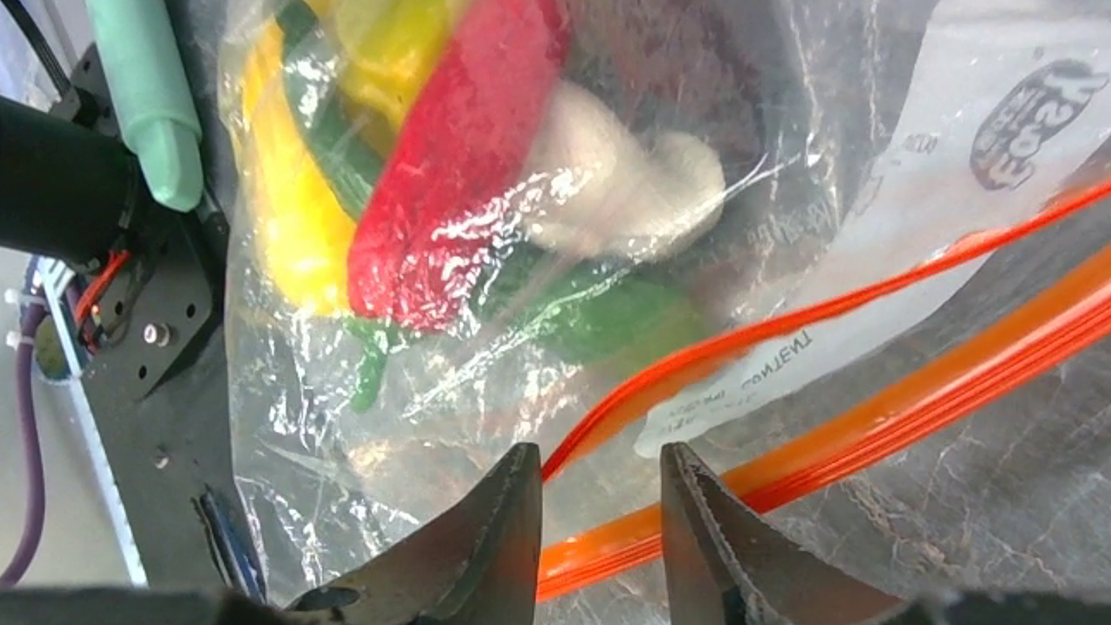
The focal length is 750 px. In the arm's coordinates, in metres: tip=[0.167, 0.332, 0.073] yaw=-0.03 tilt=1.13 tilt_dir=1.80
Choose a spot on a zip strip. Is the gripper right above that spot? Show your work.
Zip strip: at (984, 362)
Where the gripper would land: (712, 469)
Offset right in the image ≈ 0.071 m
Offset up in the image ≈ 0.015 m
Image right, in the arm's axes = (cos(yaw), sin(yaw)) = (cos(-0.03), sin(-0.03)) = (1.000, -0.030)
Image up, in the arm's axes = (-sin(yaw), cos(yaw)) = (0.030, 1.000)
Move = offset right * image right + offset up * image up = 0.071 * (1.000, -0.030) + 0.015 * (0.030, 1.000) = (0.071, 0.013) m
New position = tip + move = (0.167, 0.332) + (0.071, 0.013) = (0.238, 0.345) m
Distance to move = sqrt(0.071^2 + 0.013^2) = 0.072 m
Lined up (within 0.02 m)? 0.072 >= 0.02, so no
